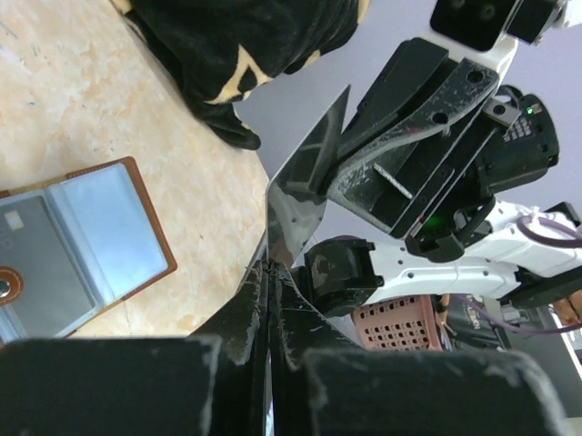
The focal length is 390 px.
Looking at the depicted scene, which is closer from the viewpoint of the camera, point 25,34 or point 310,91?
point 25,34

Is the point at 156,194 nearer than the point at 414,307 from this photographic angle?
Yes

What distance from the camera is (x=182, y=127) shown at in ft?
1.581

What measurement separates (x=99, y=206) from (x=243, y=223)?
0.928 feet

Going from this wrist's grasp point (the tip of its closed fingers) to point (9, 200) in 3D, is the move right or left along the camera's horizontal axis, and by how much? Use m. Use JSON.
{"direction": "left", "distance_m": 0.167}

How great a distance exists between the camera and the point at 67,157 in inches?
11.84

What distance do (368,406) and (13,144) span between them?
12.23 inches

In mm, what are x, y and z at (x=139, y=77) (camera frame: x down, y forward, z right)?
(-156, 426, -168)

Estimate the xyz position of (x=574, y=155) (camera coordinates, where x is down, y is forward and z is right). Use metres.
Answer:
(-0.099, 0.640, 0.447)

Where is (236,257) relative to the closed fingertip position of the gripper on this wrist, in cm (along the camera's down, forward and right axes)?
(3.3, 36.4, -6.3)

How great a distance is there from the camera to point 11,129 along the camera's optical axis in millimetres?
261

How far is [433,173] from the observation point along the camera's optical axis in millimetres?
221

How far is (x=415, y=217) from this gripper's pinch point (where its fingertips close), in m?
0.110

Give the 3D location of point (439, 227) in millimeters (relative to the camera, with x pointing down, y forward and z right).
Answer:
(8, 336, 124)

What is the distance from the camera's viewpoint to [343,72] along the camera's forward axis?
683mm

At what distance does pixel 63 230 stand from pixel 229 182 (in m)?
0.313

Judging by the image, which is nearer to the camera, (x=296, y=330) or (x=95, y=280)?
(x=296, y=330)

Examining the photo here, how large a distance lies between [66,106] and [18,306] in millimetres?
176

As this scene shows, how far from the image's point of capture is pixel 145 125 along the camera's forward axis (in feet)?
1.341

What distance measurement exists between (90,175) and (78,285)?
8.2cm

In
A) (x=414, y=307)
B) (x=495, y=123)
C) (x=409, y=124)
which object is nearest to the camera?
(x=409, y=124)

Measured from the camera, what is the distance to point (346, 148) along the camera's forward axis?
0.567 feet

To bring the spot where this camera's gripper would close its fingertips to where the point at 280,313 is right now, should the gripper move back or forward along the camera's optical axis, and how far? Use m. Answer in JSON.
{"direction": "back", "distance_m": 0.056}

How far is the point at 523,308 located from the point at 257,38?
0.481 metres

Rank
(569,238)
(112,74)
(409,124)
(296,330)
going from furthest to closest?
(569,238)
(112,74)
(409,124)
(296,330)

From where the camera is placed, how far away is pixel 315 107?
2.354 feet

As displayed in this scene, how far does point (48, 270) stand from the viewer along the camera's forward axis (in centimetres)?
24.2
